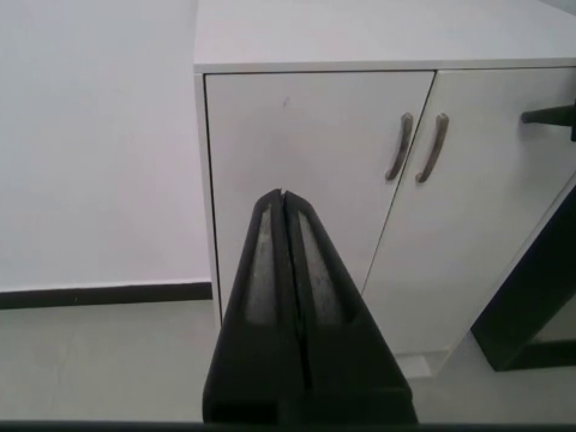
Input: distance from camera to the handles at <403, 147>?
Output: I'd estimate 21.3 inches.
Input: Depth estimate for the cabinet at <324, 132>, please.
Output: The cabinet at <324, 132> sits about 20.2 inches away.
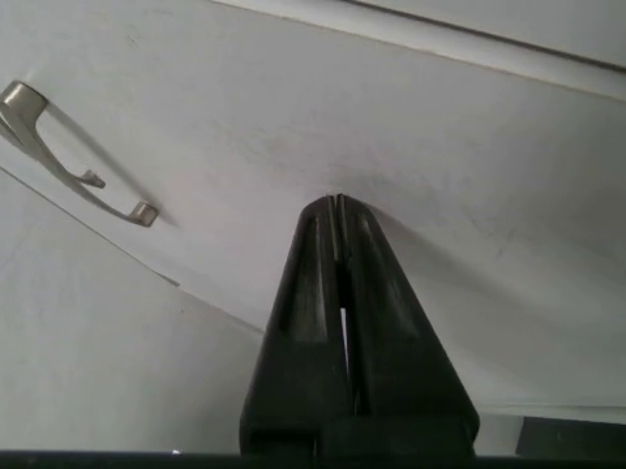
Input: distance from camera to point <90, 262>?
Output: I'd estimate 39.9 inches.
Input: Depth estimate for point <116, 339>, please.
Output: Point <116, 339> sits about 37.3 inches away.
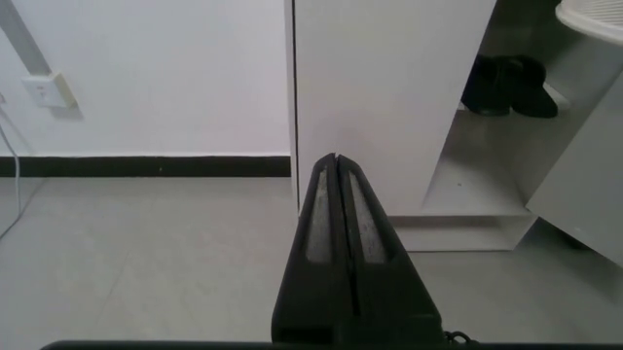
Input: distance from camera to point <593, 225>?
Output: I'd estimate 24.6 inches.
Input: Depth estimate for the black slippers at <506, 87>, please.
Output: The black slippers at <506, 87> sits about 25.5 inches away.
